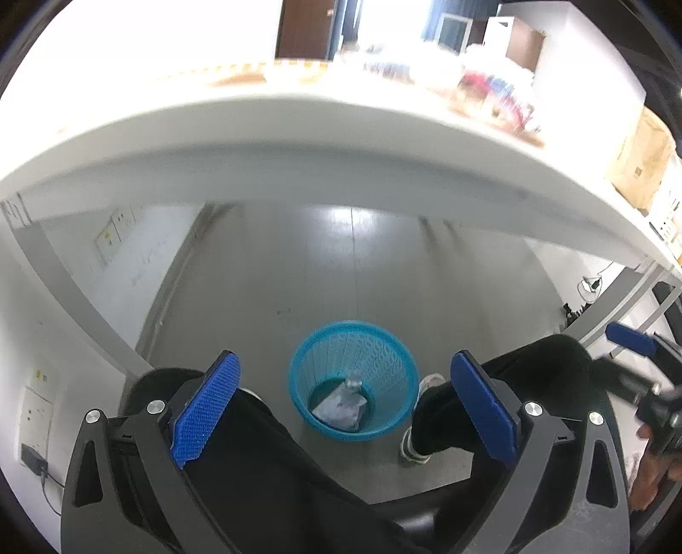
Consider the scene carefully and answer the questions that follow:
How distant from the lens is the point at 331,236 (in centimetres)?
116.2

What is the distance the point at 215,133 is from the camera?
8.7cm

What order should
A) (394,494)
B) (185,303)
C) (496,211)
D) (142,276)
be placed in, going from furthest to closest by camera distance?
(185,303), (142,276), (394,494), (496,211)

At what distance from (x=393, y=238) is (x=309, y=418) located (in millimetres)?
955

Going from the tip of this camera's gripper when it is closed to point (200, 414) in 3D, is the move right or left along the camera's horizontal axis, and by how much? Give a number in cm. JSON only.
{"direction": "left", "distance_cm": 4.8}

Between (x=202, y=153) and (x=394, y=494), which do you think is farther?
(x=394, y=494)

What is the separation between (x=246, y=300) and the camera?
87.0 centimetres

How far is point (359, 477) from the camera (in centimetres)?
54.9

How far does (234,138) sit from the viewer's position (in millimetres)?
91

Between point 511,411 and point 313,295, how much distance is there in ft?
2.891

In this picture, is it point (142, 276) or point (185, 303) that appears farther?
point (185, 303)

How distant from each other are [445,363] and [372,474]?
43.9cm

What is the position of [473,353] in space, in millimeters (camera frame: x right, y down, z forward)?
(473, 256, 854)

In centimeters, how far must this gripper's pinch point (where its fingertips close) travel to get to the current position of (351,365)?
59.0

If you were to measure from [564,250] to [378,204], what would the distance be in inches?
90.21

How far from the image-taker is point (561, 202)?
0.389ft

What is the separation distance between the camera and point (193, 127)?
83 millimetres

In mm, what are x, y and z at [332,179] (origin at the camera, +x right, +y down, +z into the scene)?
(-6, -48, 115)

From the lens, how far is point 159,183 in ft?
0.339

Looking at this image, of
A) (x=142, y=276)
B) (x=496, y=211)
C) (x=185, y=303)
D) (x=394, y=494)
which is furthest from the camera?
(x=185, y=303)

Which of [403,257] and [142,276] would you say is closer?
[142,276]

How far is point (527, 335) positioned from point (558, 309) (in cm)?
41.4

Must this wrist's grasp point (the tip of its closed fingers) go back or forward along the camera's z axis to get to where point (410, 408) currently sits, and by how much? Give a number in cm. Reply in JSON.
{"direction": "forward", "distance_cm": 34.7}

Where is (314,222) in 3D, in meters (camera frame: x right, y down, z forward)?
(-0.142, -0.287, 1.212)

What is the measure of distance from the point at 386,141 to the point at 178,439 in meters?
0.130

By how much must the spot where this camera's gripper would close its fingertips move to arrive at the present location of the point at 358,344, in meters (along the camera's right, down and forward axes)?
(0.034, 0.114, 0.494)

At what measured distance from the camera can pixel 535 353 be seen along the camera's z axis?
0.951ft
